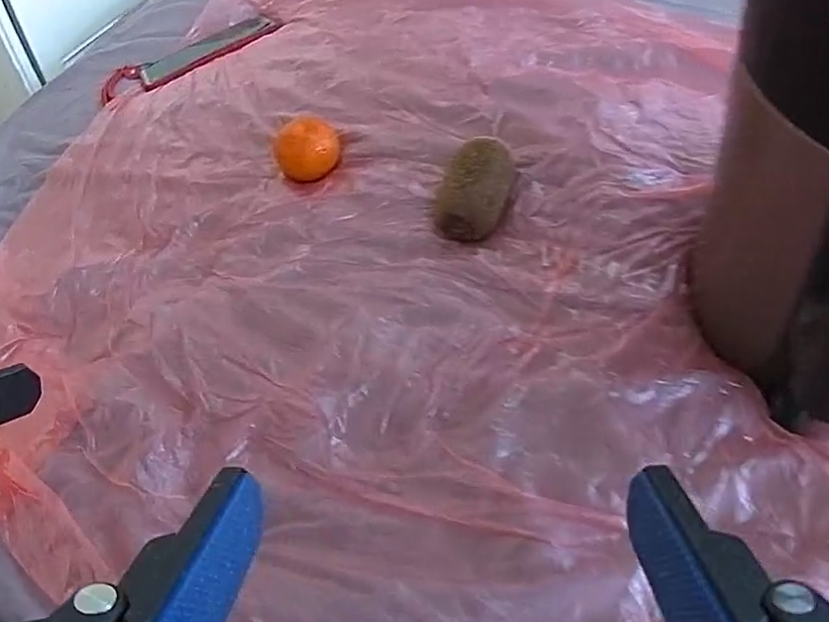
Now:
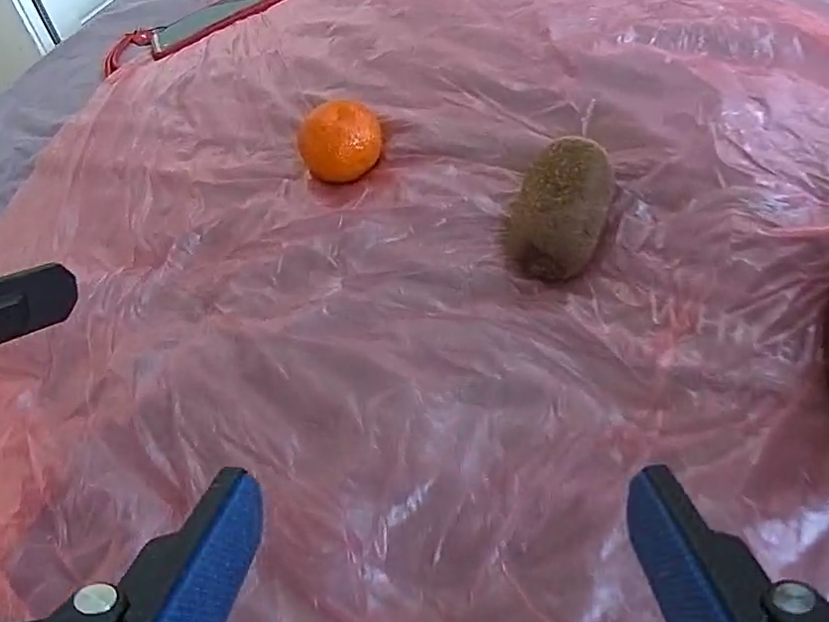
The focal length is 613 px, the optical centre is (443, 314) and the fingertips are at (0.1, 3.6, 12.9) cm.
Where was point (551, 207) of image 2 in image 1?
[464, 185]
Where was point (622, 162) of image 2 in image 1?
[523, 155]
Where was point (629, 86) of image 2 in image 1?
[530, 99]
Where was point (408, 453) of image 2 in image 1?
[360, 356]
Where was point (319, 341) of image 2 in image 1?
[295, 288]
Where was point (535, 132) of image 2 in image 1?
[457, 137]
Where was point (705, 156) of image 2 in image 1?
[584, 145]
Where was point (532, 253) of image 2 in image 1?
[451, 220]
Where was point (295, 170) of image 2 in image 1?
[271, 172]
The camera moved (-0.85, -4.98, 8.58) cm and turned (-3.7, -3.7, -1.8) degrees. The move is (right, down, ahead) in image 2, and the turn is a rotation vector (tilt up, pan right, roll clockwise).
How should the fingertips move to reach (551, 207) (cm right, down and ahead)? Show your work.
In image 1: (464, 185)
Lens distortion: small
Corrected for the turn = (464, 185) rotated by (3.7, 3.7, 1.8) degrees = (509, 144)
Shift in y = 144 - 207 = -63 px
Pixels from centre = 144 - 314 = -170 px
Depth = (focal length * move down - pixels from centre * move ahead) / shift = (613 * (-4.98) - (-170) * 8.58) / (-63) = (-3052.74 - (-1458.6)) / (-63) = -1594.14 / (-63) = 25.3 cm
Right of the camera = (x - centre x) * depth / focal length = (551 - 443) * 25.3 / 613 = 4.5 cm
Down from the camera = (y - centre y) * depth / focal length = (207 - 314) * 25.3 / 613 = -4.4 cm
From the fingertips = (right, down, depth) - fingertips = (4.5, -4.4, 25.3) - (0.1, 3.6, 12.9) = (4.4, -8.0, 12.4) cm
Between the fingers? no
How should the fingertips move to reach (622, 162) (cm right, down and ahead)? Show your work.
In image 1: (523, 155)
Lens distortion: too large to triangulate
Depth by eye ~ 28.1 cm
Right of the camera ~ 8.7 cm
Down from the camera ~ -7.4 cm
From the fingertips = (right, down, depth) - fingertips = (8.7, -7.4, 28.1) - (0.1, 3.6, 12.9) = (8.6, -11.0, 15.2) cm
Between the fingers? no
